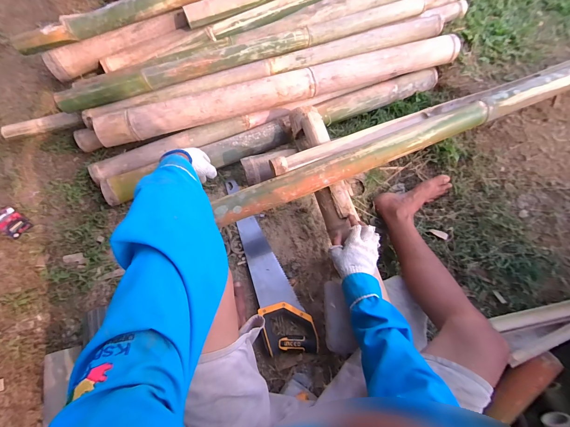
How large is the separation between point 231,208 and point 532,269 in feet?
2.777

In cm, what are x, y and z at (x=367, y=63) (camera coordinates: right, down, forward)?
(26.6, -48.1, 89.1)

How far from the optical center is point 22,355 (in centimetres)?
70.9

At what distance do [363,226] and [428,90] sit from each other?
2.373ft

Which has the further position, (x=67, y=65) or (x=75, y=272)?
(x=67, y=65)

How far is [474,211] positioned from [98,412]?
1.000 metres

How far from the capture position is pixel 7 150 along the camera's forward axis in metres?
0.934

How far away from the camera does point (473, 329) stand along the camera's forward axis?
0.559 m

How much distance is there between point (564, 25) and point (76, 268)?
80.37 inches

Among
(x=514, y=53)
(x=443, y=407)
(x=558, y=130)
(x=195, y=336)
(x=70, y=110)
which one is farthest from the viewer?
(x=514, y=53)

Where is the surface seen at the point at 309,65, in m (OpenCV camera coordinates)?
(0.081, -0.493, 0.923)

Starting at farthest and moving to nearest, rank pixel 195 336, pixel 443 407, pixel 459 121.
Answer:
pixel 459 121 > pixel 443 407 > pixel 195 336

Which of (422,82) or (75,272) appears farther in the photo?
(422,82)

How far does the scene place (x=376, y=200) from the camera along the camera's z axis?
890mm

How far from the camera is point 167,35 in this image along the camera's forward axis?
1017 mm

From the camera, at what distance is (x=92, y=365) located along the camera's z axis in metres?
0.222

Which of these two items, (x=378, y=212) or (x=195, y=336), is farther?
(x=378, y=212)

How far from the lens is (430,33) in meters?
0.966

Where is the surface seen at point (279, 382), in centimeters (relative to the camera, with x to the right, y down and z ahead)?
(-1.5, 44.2, 72.4)

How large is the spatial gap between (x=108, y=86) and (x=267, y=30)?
520 mm

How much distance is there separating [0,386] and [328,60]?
1283 millimetres

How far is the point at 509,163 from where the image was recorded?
89.8cm

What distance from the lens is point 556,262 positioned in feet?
2.547
